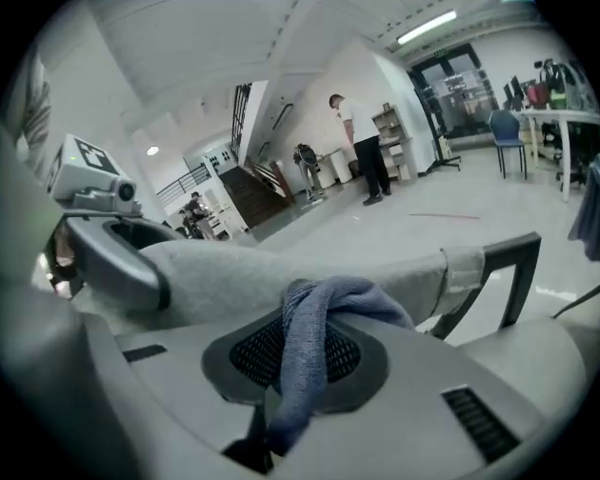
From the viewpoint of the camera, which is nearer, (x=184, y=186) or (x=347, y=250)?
(x=347, y=250)

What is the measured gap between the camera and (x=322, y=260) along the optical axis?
4.671ft

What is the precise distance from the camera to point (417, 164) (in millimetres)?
1855

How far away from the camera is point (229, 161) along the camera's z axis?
7.800 meters

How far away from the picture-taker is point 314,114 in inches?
110.84

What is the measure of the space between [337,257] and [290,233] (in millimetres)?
998

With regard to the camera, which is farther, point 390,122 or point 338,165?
point 338,165

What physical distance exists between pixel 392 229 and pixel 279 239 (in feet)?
4.860

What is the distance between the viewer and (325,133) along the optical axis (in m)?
2.994

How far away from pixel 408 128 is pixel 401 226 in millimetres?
1857

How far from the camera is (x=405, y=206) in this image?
1452mm

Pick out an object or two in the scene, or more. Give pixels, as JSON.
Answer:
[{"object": "cloth", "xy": [310, 350]}]

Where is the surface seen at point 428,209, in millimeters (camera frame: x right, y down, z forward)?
(1306, -312, 1162)

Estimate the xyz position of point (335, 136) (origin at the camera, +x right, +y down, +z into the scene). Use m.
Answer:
(0.817, -2.373, 2.829)

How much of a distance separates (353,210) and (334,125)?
7.005ft

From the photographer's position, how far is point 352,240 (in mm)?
1446

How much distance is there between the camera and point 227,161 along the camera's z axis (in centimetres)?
776.9

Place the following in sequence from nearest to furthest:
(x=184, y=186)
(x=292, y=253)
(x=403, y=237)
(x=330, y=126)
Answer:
1. (x=403, y=237)
2. (x=292, y=253)
3. (x=330, y=126)
4. (x=184, y=186)
